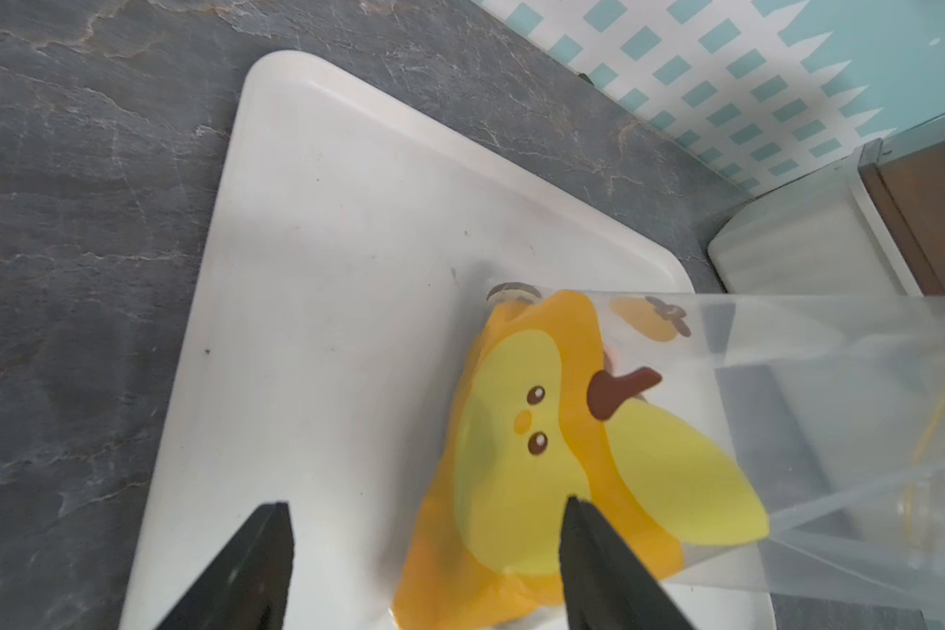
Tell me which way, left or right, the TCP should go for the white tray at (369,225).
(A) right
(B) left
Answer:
B
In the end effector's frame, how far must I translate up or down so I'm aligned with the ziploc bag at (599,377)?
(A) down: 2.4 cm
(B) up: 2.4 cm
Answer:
A
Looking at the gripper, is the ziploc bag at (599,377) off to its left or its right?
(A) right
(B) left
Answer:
A
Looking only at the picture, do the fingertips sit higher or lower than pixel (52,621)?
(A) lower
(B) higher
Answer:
B
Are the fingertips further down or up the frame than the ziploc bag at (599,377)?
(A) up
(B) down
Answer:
B
